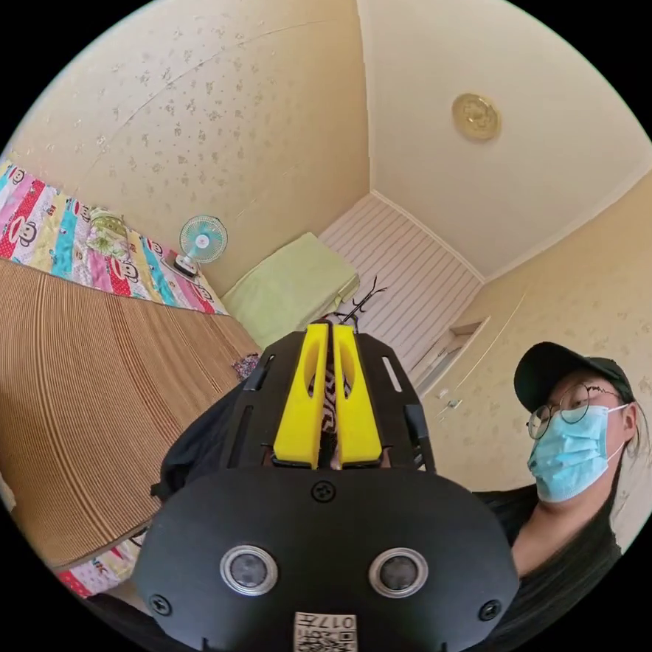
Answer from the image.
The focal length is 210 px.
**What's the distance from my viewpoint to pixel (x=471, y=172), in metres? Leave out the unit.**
1.41

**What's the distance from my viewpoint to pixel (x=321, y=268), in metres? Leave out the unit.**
2.41

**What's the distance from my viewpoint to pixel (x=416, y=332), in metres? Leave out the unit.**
2.51

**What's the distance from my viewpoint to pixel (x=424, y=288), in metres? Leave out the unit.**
2.56

